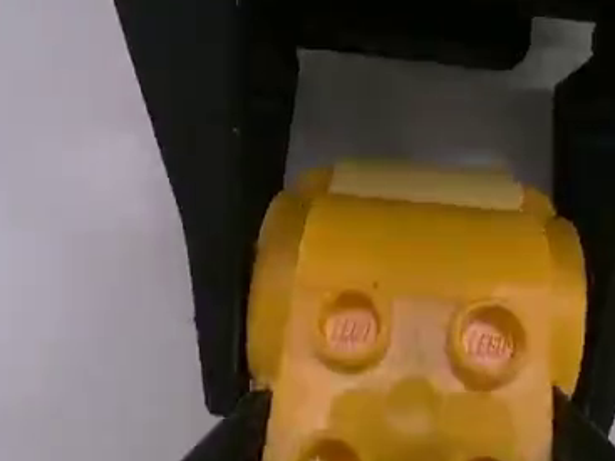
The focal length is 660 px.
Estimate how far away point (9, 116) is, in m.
0.153
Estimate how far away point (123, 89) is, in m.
0.157
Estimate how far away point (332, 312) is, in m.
0.079
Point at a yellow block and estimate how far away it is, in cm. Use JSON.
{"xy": [419, 310], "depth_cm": 7.9}
